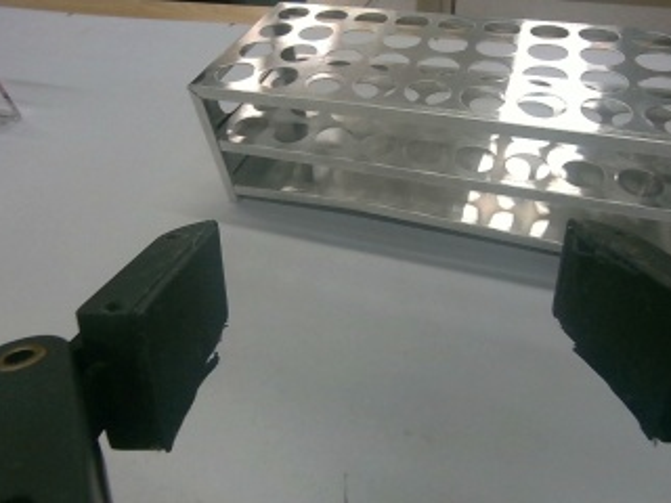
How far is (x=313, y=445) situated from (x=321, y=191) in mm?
126

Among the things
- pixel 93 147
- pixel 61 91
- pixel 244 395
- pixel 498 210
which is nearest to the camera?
pixel 244 395

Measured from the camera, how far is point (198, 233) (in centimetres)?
9.0

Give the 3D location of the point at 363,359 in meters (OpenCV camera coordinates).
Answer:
(0.012, 0.045, 0.192)

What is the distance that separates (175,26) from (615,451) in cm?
49.8

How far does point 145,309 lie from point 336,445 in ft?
0.402

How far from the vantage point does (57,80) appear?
40.0 cm

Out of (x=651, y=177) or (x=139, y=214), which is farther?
(x=139, y=214)

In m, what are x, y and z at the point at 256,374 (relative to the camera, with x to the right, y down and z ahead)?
(-0.033, 0.051, 0.193)

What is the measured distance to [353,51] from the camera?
0.734 ft

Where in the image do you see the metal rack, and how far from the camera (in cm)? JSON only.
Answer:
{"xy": [500, 116], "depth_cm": 17.6}

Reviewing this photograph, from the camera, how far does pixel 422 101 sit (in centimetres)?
18.7

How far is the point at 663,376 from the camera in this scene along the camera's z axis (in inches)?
2.77

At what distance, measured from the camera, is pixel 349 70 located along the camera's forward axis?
0.210 m

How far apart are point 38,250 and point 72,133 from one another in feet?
0.395

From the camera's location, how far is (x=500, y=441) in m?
0.163

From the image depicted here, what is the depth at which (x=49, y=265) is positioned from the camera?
0.817 feet

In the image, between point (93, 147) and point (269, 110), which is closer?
point (269, 110)
